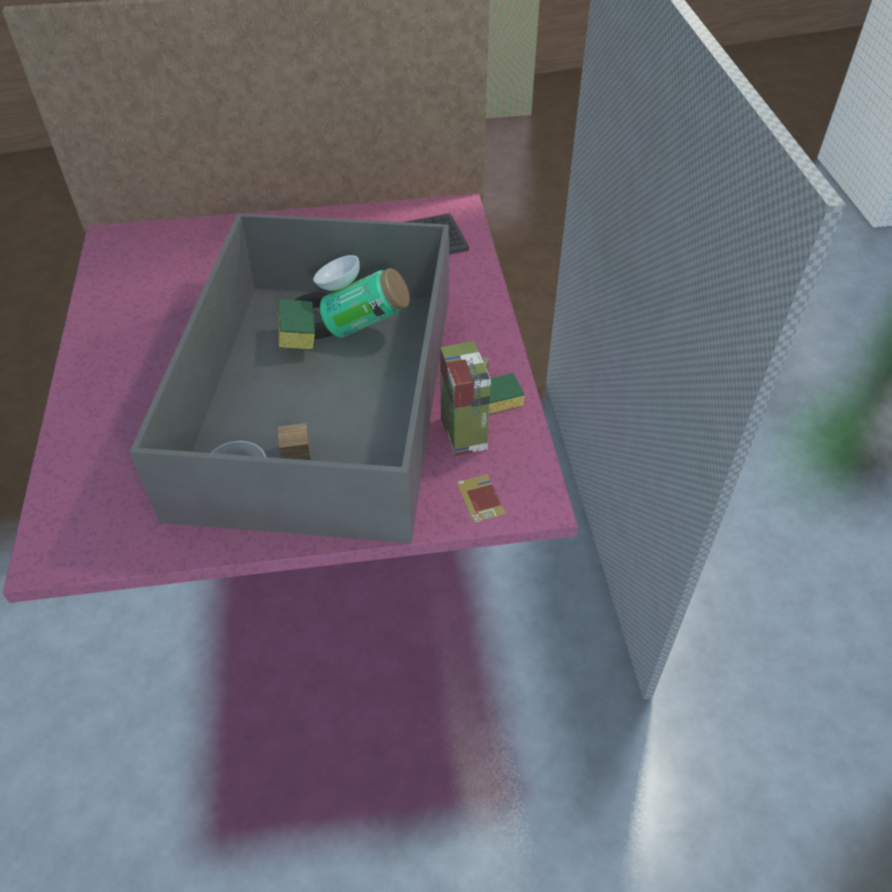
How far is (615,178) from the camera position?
1.677m

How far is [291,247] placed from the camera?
1.668m

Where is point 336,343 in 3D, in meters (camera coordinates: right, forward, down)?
(-0.206, 1.637, -0.193)

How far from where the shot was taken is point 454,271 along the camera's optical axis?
70.39 inches

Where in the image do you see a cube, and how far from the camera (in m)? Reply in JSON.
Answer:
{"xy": [294, 441], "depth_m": 1.411}

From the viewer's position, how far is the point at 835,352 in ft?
8.486

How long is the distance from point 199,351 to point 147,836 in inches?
37.64

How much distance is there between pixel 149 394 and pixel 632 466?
944mm

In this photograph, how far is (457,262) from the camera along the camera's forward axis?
1808mm

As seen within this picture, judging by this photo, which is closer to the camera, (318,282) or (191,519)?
(191,519)

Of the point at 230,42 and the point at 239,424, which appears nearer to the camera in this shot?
the point at 239,424

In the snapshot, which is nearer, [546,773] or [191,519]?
[191,519]

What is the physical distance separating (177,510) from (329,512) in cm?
24.1

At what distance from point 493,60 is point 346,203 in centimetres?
173.0

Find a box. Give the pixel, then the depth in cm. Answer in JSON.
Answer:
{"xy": [465, 398], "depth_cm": 135.6}

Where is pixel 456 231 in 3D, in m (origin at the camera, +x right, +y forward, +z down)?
(0.022, 1.853, -0.458)

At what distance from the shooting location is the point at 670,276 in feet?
4.733

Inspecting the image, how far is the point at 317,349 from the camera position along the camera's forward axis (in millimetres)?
1628

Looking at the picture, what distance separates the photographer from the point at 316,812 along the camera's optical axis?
1709 mm
